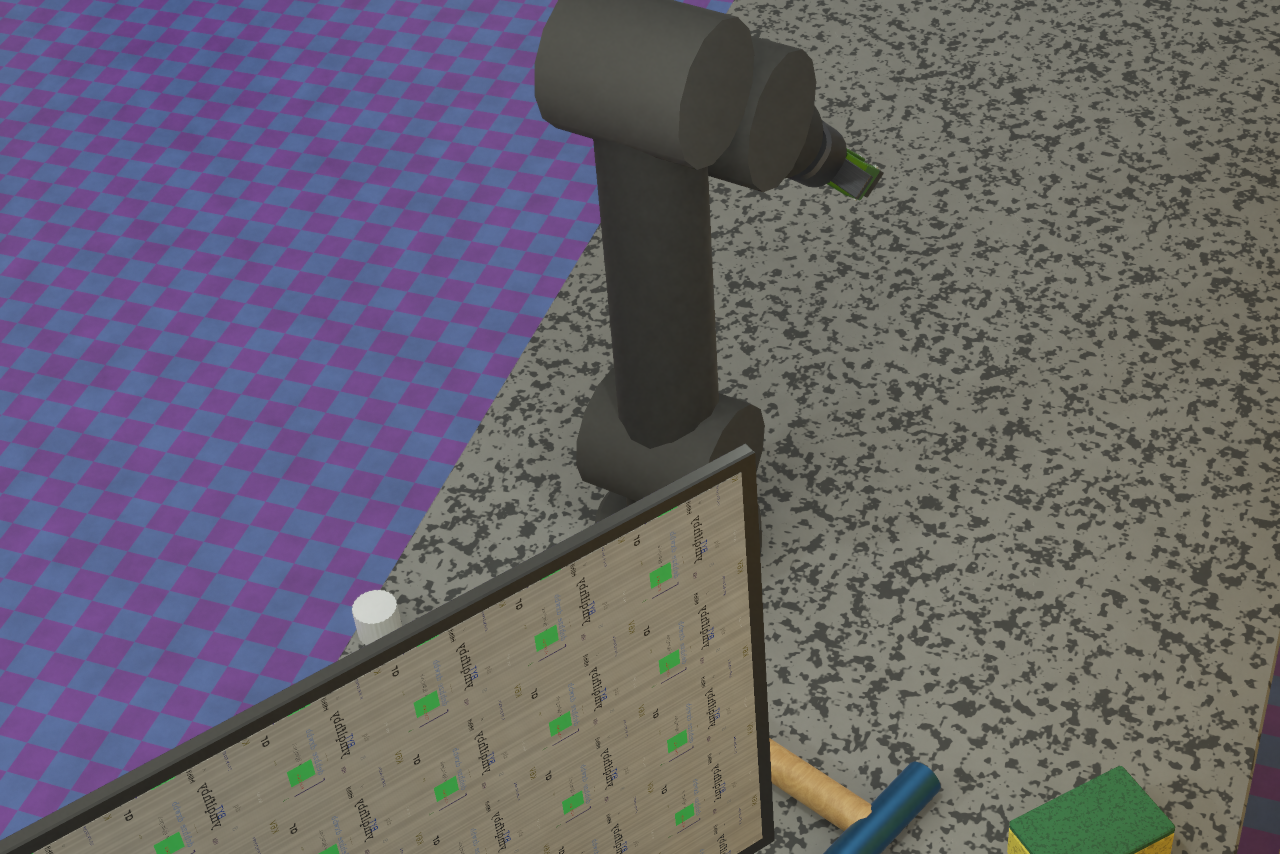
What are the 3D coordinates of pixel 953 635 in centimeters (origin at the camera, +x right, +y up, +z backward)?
(22.9, -15.2, -152.8)

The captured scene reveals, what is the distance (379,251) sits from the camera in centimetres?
298.6

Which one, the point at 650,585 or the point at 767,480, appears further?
the point at 767,480

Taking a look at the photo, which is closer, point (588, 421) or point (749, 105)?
point (749, 105)

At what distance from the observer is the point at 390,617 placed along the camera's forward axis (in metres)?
1.546

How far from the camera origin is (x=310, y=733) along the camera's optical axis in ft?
3.120

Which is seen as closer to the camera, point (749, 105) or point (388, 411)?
point (749, 105)

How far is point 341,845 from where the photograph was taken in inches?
39.79

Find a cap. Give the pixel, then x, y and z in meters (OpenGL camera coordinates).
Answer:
(375, 615), at (-0.195, -0.139, -1.546)

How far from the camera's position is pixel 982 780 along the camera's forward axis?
143.4cm

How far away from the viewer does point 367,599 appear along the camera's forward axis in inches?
61.35

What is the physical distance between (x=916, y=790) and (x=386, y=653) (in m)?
0.560

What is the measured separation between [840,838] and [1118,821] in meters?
0.180

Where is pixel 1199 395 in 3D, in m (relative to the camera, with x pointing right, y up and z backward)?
(0.451, 0.025, -1.688)

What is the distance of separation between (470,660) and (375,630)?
1.877 ft

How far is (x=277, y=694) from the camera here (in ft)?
3.063

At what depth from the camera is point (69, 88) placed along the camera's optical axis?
334.5cm

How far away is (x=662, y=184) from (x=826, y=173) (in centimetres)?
23.7
